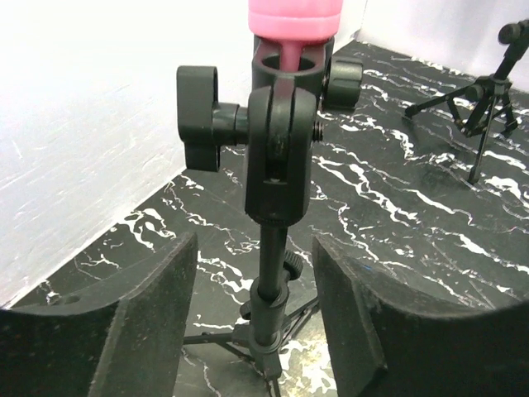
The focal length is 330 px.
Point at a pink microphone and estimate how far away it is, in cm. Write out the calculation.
Location: (296, 24)
Edge pixels: (255, 35), (334, 35)
Span in the image = 334 - 255 = 79 px
Actual span ≈ 2.6 cm
Distance = focal length · actual span / span in the image = 330 · 2.6 / 79 = 10.9 cm
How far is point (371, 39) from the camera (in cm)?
70.4
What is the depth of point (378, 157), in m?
0.456
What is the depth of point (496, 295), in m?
0.327
